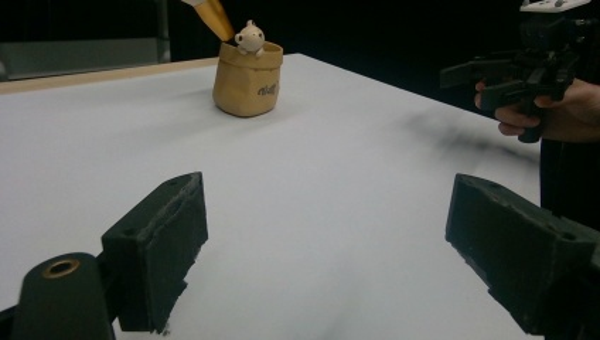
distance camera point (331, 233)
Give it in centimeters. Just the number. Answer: 23.5
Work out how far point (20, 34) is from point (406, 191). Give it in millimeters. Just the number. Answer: 1755
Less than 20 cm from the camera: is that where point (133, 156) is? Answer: no
